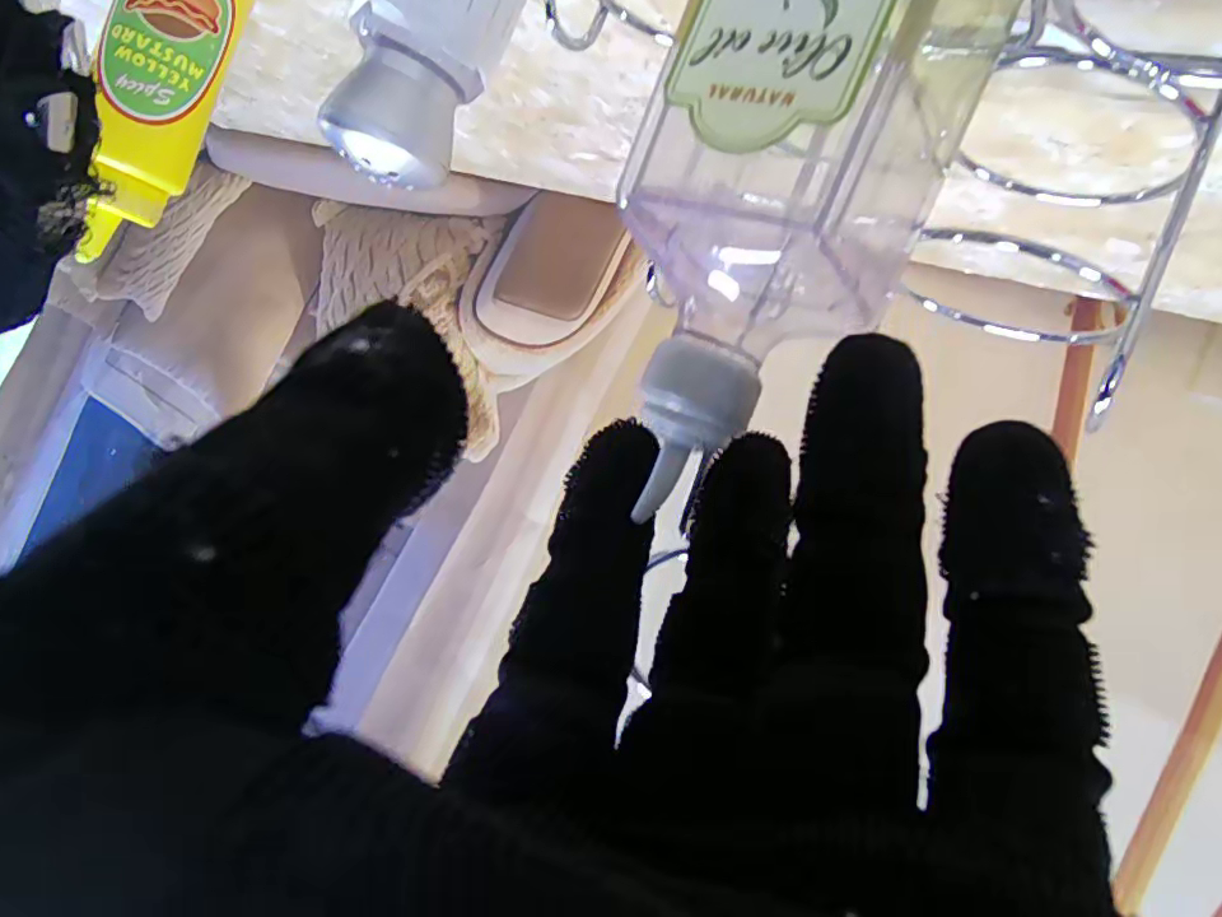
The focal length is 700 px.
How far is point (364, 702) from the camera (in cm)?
46.1
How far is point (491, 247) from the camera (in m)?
0.522
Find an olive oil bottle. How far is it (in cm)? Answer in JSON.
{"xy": [786, 167], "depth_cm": 10.6}
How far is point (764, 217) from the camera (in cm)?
10.8
